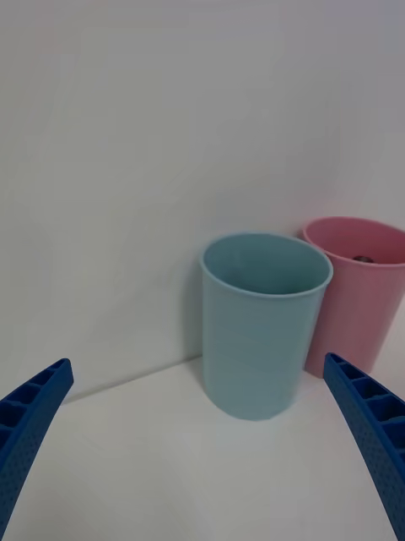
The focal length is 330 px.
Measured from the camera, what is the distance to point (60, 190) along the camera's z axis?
1.127 ft

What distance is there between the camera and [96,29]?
0.30 metres

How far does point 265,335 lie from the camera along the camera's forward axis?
36.5cm

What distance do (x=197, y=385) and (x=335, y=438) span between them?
19.8cm

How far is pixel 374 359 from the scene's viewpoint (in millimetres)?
490

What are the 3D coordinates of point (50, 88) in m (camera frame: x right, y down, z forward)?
(-0.140, -0.170, 0.304)

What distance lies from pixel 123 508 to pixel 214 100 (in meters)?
0.46

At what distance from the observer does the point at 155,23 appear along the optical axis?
1.053ft

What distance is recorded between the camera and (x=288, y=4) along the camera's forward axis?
378 millimetres

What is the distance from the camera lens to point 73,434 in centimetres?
42.6

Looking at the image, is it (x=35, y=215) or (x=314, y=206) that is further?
(x=314, y=206)

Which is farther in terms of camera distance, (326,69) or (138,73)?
(326,69)

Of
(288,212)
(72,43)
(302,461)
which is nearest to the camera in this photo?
(72,43)

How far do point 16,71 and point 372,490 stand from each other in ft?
1.81

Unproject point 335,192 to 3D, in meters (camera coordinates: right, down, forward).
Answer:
(0.221, -0.131, 0.543)

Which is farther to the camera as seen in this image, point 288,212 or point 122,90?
point 288,212

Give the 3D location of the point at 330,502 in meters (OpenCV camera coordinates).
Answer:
(0.139, 0.248, 0.354)

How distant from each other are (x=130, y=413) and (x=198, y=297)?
18.6 centimetres

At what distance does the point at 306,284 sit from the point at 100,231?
266 mm

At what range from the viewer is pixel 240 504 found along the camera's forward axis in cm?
35.3

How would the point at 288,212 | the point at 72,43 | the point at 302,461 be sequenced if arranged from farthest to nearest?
1. the point at 288,212
2. the point at 302,461
3. the point at 72,43

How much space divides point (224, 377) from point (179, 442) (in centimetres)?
9.9

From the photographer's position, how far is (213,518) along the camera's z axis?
1.119ft
